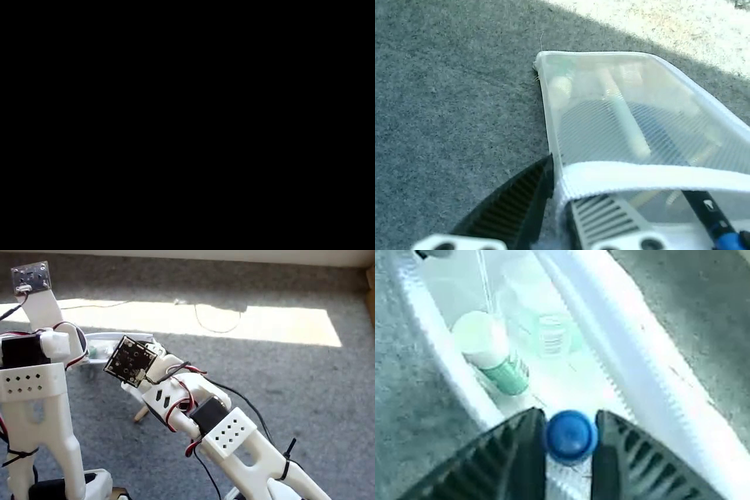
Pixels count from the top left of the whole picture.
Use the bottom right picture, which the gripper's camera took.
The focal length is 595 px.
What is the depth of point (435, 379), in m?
0.32
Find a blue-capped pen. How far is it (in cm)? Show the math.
Position in the image: (571, 434)
Edge pixels: (571, 409), (571, 466)
Span in the image = 466 − 409 = 57 px
Real span ≈ 1.2 cm
Distance = focal length × real span ÷ span in the image = 595 × 1.2 ÷ 57 = 12.5 cm
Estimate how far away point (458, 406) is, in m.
0.32
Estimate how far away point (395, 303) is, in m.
0.34
